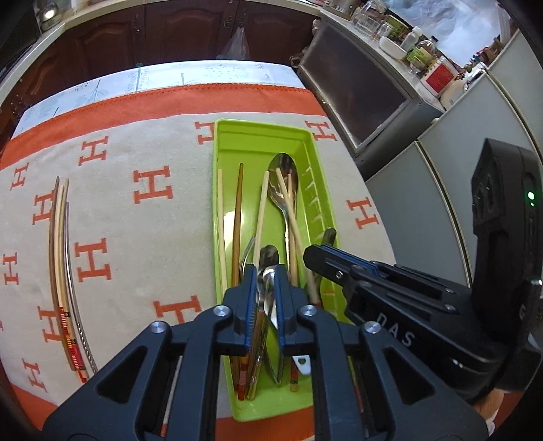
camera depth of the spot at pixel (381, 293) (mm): 79
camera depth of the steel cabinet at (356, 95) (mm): 614
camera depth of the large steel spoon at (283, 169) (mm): 231
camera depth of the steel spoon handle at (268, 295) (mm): 182
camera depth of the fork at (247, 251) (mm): 202
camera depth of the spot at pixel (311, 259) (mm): 148
